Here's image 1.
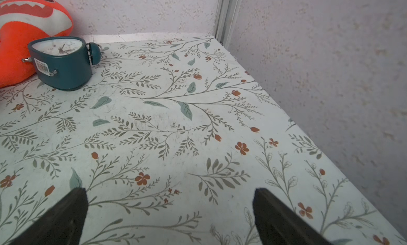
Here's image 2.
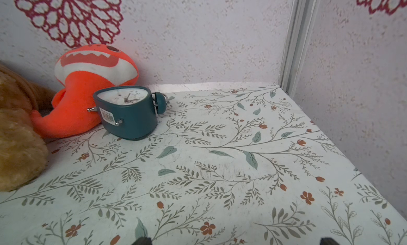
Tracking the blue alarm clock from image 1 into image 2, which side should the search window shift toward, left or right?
right
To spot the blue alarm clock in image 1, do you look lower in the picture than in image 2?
no
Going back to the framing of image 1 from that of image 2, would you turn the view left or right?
right
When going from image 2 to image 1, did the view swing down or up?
down
